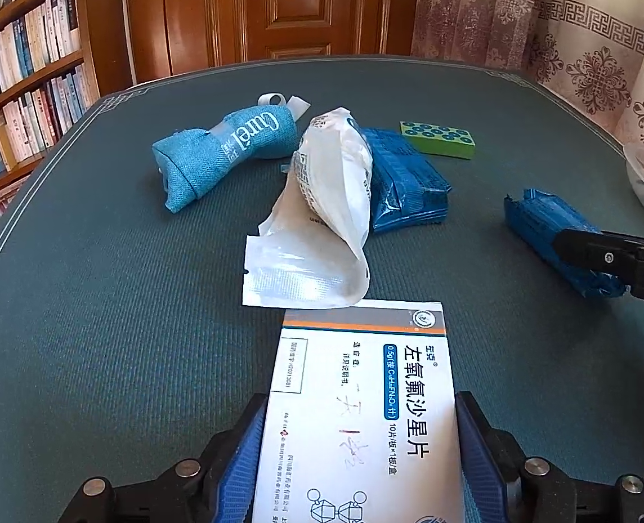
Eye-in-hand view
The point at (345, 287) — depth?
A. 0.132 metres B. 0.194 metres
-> A
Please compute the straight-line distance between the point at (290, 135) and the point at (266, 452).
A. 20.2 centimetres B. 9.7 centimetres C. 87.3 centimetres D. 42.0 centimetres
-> A
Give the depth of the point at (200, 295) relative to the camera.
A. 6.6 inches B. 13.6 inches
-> A
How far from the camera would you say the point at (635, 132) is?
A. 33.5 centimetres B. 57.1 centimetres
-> A
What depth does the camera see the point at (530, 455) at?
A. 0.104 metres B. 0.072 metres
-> A
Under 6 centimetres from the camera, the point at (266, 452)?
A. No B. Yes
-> A
